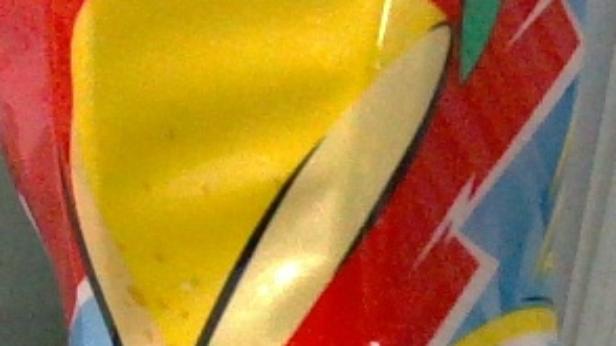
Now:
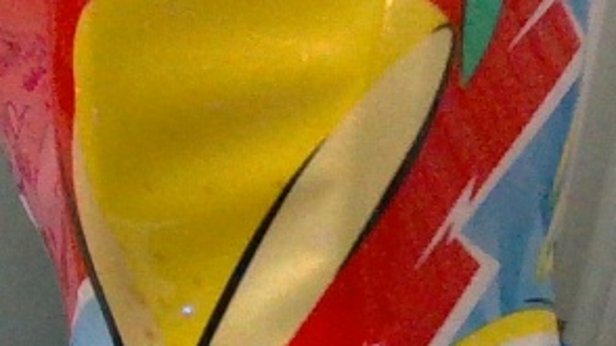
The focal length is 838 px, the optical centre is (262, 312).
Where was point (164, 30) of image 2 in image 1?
moved
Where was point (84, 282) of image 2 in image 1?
on the gripper
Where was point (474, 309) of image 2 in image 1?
moved
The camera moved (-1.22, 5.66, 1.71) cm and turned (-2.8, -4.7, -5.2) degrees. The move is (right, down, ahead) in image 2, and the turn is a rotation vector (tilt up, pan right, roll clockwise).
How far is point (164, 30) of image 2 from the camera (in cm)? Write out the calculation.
Same point in image 1: it moved, so can't triangulate
Estimated depth ≈ 6.2 cm
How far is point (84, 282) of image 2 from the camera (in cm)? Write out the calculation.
Same point in image 1: it moves with the camera, so can't triangulate
Estimated depth ≈ 6.7 cm
